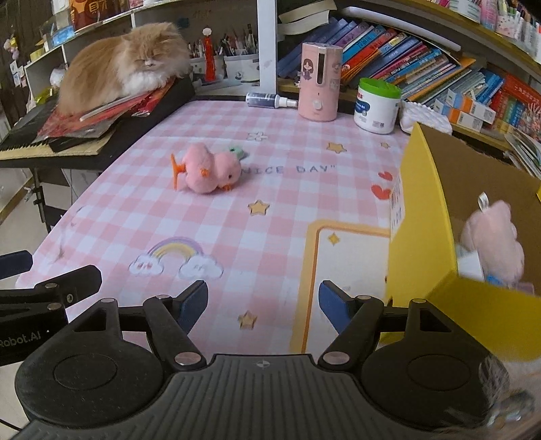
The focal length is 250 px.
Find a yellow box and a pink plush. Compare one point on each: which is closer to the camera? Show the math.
Yellow box: at (423, 257), depth ≈ 15.1 cm
Pink plush: at (207, 171), depth ≈ 29.2 cm
Compare the depths: 15.1 < 29.2
Closer to the camera: yellow box
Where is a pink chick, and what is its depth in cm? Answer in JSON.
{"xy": [226, 162], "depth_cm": 30.6}
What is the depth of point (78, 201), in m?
0.327
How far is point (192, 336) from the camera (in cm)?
19.8
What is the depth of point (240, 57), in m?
0.628
